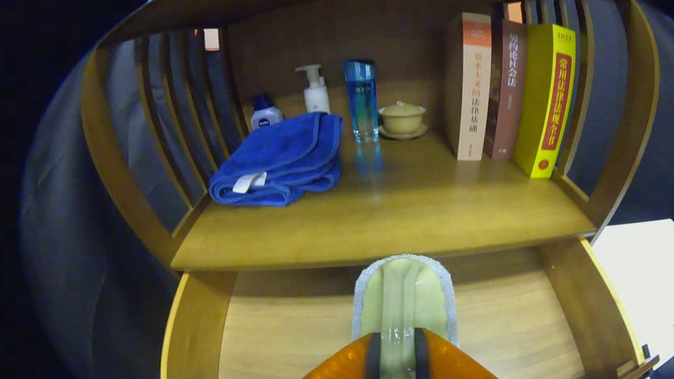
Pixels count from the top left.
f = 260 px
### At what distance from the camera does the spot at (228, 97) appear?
47.2 centimeters or so.

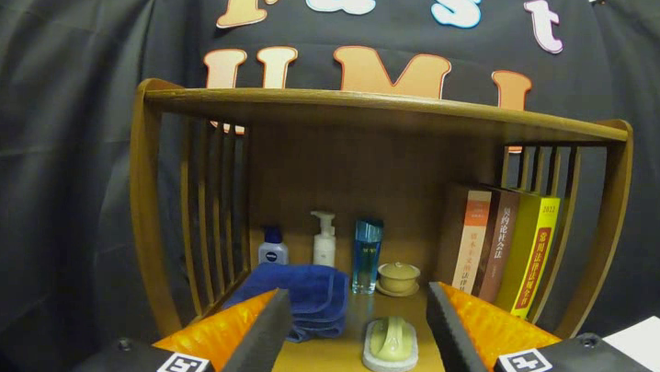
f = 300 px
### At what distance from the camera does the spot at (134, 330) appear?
83.3 centimeters or so.

